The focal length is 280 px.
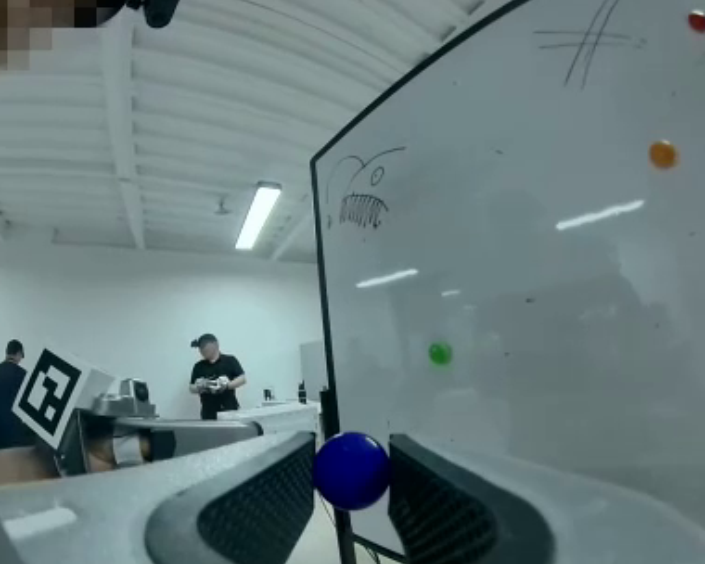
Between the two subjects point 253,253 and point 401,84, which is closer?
point 401,84

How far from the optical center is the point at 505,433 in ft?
0.973

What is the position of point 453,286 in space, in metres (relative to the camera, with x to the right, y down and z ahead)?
(0.141, 0.006, 0.379)

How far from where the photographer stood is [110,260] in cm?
279.4

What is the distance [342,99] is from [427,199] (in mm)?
1810

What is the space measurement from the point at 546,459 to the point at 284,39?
2.020 metres

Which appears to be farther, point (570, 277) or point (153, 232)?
point (153, 232)

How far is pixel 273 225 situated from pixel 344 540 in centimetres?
332.4

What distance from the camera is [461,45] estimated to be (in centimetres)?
39.7

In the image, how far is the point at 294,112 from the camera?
186.1cm

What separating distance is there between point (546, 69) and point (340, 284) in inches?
19.68

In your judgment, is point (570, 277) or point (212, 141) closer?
point (570, 277)

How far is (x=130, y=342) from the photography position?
2.665 metres

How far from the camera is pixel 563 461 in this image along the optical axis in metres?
0.240

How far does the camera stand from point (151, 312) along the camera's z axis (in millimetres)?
2880

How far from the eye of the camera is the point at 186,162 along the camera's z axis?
2128mm

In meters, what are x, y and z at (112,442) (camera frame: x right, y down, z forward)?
(-0.167, 0.109, 0.142)

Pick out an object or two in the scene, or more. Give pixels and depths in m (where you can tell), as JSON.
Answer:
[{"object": "orange magnet", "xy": [665, 156]}, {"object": "green magnet", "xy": [442, 351], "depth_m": 0.380}, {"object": "small blue ball magnet", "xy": [353, 474], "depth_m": 0.095}]
